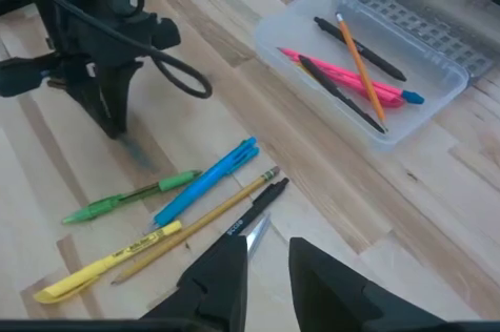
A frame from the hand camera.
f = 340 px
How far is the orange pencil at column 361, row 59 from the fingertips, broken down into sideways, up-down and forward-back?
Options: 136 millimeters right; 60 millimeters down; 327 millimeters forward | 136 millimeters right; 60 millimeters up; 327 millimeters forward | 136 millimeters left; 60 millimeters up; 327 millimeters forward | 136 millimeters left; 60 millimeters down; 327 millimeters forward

136 millimeters right; 60 millimeters up; 327 millimeters forward

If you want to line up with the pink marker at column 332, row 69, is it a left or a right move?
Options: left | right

right

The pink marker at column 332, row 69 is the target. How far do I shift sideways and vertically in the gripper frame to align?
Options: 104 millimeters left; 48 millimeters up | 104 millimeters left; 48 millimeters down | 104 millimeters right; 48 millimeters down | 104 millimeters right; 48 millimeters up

104 millimeters right; 48 millimeters up

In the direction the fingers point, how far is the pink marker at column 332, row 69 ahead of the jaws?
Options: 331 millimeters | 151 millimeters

331 millimeters

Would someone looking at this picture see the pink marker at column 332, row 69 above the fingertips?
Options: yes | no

yes

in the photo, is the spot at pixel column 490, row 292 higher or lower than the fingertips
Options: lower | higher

lower

